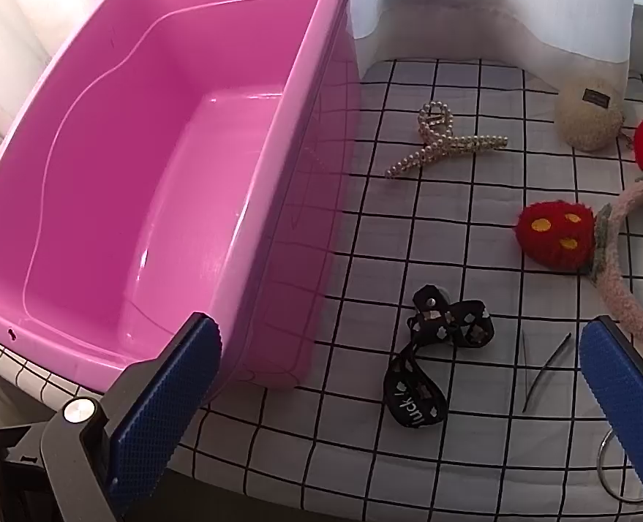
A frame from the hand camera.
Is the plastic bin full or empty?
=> The bin is empty.
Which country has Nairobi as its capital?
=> Kenya
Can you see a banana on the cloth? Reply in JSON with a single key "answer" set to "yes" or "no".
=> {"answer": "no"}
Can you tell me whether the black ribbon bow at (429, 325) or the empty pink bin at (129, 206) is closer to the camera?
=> black ribbon bow
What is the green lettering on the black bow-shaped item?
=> The lettering on the black bow-shaped item is white, not green.
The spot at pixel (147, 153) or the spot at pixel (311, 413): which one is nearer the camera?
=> spot at pixel (311, 413)
